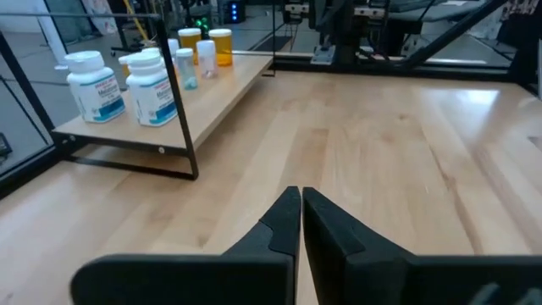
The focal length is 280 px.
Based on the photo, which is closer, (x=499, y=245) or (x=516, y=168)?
(x=499, y=245)

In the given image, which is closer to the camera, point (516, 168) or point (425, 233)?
point (425, 233)

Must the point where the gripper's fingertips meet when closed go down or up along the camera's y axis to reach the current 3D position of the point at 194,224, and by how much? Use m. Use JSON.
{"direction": "down", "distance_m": 0.049}

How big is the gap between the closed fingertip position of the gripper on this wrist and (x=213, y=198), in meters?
0.208

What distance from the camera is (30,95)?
321 millimetres

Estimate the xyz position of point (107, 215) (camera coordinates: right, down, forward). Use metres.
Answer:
(-0.172, 0.062, 0.283)

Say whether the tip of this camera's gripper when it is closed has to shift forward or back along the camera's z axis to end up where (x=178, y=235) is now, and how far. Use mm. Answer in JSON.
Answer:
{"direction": "forward", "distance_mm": 150}

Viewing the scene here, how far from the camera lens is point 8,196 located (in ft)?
1.021

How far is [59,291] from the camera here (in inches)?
8.49

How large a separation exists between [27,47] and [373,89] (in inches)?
229.36

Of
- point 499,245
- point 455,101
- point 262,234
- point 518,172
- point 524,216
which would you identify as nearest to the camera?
point 262,234

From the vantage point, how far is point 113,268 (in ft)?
0.118

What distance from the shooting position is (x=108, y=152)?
0.385 m

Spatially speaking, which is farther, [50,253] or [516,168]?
[516,168]

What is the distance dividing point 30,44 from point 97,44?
97.3 cm

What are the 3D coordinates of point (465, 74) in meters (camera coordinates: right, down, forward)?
(0.421, -0.178, 0.596)

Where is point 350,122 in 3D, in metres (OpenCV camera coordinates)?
(0.125, -0.055, 0.447)

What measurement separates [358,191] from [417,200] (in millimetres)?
61

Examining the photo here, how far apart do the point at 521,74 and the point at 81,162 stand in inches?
32.17

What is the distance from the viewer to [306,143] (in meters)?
0.394

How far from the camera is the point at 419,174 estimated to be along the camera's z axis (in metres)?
0.329

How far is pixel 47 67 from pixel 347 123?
4857 mm

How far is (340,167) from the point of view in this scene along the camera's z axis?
0.344 meters

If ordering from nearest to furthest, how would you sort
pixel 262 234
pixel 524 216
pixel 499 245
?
pixel 262 234 → pixel 499 245 → pixel 524 216

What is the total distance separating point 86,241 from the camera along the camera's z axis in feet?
0.837

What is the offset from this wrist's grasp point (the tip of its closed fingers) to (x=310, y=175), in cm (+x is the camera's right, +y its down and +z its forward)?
(3.4, 0.5, 22.1)

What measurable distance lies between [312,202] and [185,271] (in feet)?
0.196
